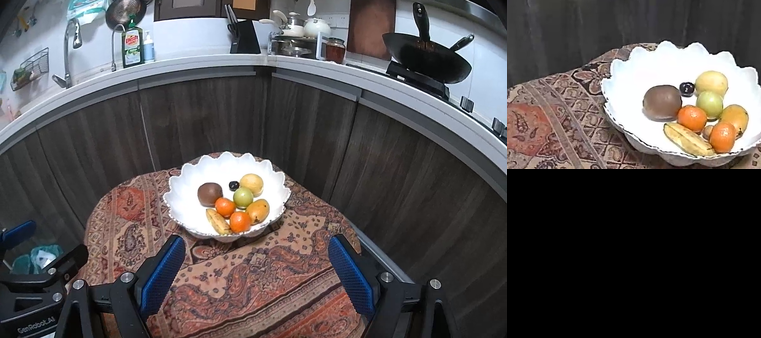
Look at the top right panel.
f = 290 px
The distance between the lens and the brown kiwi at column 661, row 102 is 443 mm.
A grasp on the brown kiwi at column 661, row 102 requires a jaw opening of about 63 mm.
